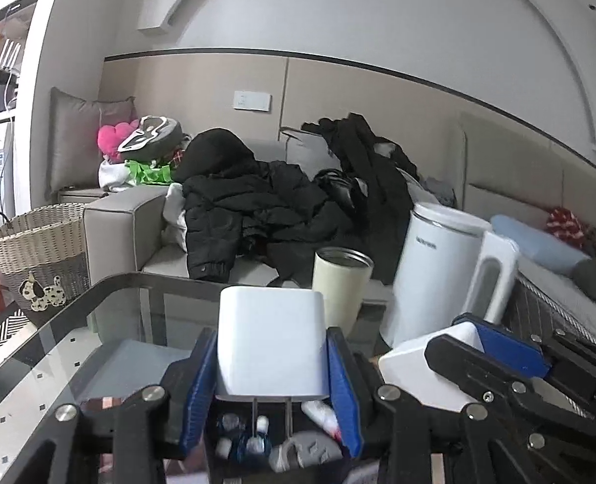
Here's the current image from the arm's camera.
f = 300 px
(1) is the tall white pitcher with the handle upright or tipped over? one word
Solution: upright
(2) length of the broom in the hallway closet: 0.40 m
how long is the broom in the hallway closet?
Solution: 0.40 m
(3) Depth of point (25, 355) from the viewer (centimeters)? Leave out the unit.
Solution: 25.9
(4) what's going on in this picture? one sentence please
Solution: a gripper with blue-lined jaws is holding a white block with two metal prongs over a glass-topped table, with a cream tumbler, a white pitcher and a sofa heaped with dark clothes behind it.
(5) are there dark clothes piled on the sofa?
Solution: yes, there are
